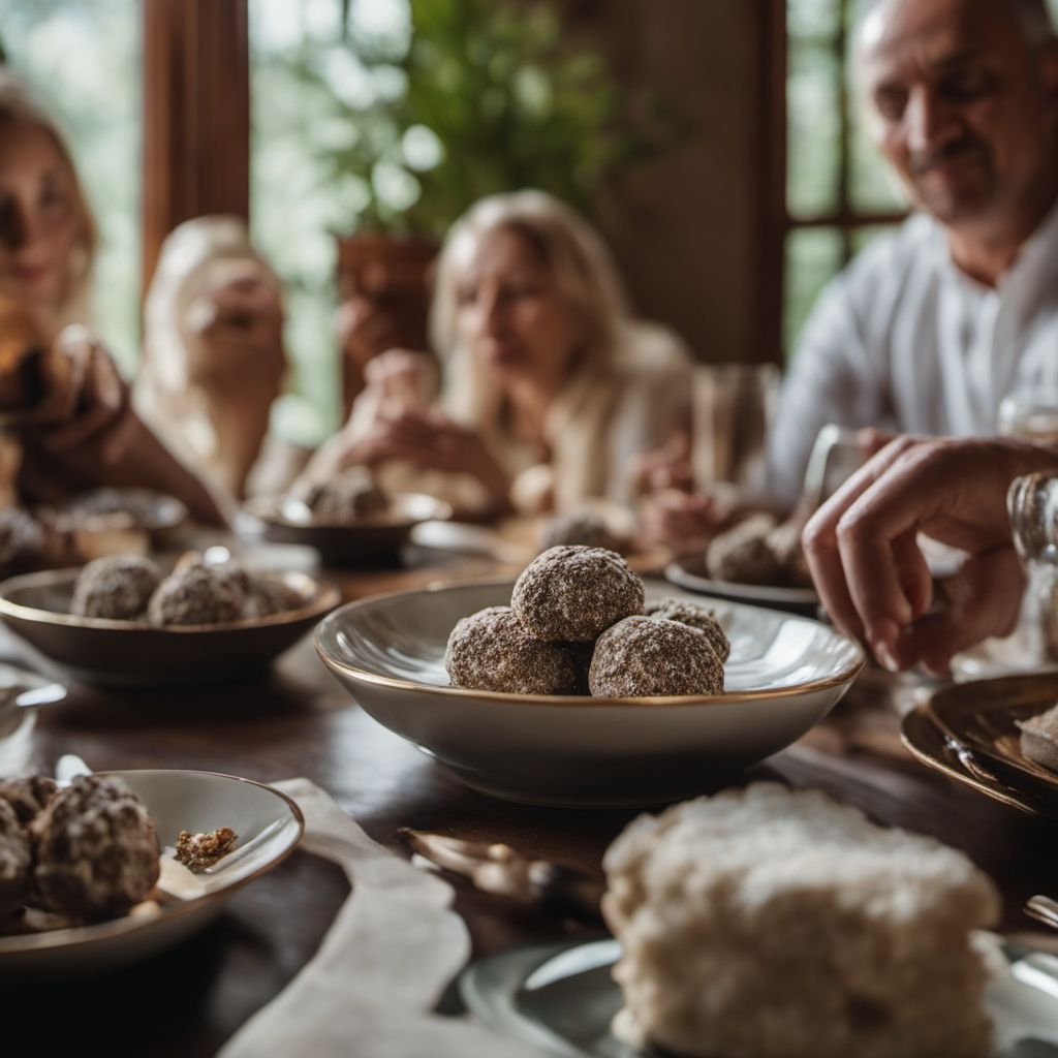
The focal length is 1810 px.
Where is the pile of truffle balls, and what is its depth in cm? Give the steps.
Location: (588, 634)
Edge pixels: (453, 630), (728, 644)
Size in pixels = √((728 - 453)² + (644 - 630)²) = 275 px
Physical size ≈ 11.4 cm
Depth = focal length × physical size / size in pixels = 1810 × 11.4 / 275 = 75.0 cm
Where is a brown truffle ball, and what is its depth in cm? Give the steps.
Location: (94, 849)
Edge pixels: (86, 918), (102, 776)
Size in pixels = √((102 - 86)² + (918 - 776)²) = 143 px
Physical size ≈ 5.0 cm
Depth = focal length × physical size / size in pixels = 1810 × 5.0 / 143 = 63.3 cm
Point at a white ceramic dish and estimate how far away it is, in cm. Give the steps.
Location: (583, 724)
Edge pixels: (338, 678), (820, 716)
Size in pixels = √((820 - 338)² + (716 - 678)²) = 483 px
Physical size ≈ 19.5 cm
Depth = focal length × physical size / size in pixels = 1810 × 19.5 / 483 = 73.1 cm
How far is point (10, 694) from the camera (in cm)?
81.2
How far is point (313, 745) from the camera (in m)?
0.841
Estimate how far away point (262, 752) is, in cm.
83.0
